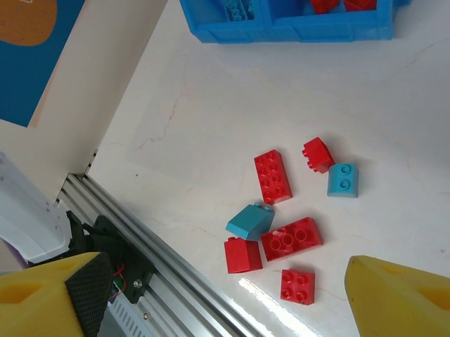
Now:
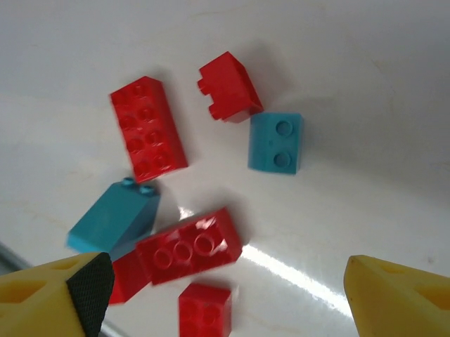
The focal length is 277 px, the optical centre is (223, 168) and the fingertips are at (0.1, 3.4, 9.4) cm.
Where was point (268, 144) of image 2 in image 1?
[337, 179]
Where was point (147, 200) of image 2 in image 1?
[267, 213]
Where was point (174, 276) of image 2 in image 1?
[282, 255]
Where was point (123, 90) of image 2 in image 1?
[262, 156]
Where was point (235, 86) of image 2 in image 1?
[321, 152]
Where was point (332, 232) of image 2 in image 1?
[377, 234]
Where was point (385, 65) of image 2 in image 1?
[401, 144]
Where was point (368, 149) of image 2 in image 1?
[396, 186]
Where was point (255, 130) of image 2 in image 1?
[331, 174]
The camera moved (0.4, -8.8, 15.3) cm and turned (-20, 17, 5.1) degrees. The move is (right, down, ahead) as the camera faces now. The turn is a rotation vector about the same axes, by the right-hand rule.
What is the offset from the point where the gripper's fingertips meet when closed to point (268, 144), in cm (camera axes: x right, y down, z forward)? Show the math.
In image 1: (337, 179)
Lens distortion: small
Corrected for the turn = (337, 179) rotated by (20, -17, -5.1) degrees = (248, 75)
Disparity in y = 75 - 144 = -69 px
Pixels from centre = 75 - 168 = -93 px
Depth = (focal length * move down - pixels from centre * move ahead) / disparity = (277 * (-8.8) - (-93) * 15.3) / (-69) = (-2437.6 - (-1422.9)) / (-69) = -1014.7 / (-69) = 14.7 cm
Right of the camera = (x - centre x) * depth / focal length = (268 - 223) * 14.7 / 277 = 2.4 cm
Down from the camera = (y - centre y) * depth / focal length = (144 - 168) * 14.7 / 277 = -1.3 cm
Offset = (right, down, depth) - fingertips = (2.4, -1.3, 14.7) - (0.1, 3.4, 9.4) = (2.3, -4.7, 5.3) cm
Between the fingers? no
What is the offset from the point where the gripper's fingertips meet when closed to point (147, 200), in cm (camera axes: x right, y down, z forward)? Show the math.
In image 1: (267, 213)
Lens distortion: small
Corrected for the turn = (267, 213) rotated by (20, -17, -5.1) degrees = (183, 114)
Disparity in y = 114 - 200 = -86 px
Pixels from centre = 114 - 168 = -54 px
Depth = (focal length * move down - pixels from centre * move ahead) / disparity = (277 * (-8.8) - (-54) * 15.3) / (-86) = (-2437.6 - (-826.2)) / (-86) = -1611.4 / (-86) = 18.7 cm
Right of the camera = (x - centre x) * depth / focal length = (147 - 223) * 18.7 / 277 = -5.1 cm
Down from the camera = (y - centre y) * depth / focal length = (200 - 168) * 18.7 / 277 = 2.2 cm
Offset = (right, down, depth) - fingertips = (-5.1, 2.2, 18.7) - (0.1, 3.4, 9.4) = (-5.2, -1.2, 9.3) cm
Between the fingers? no
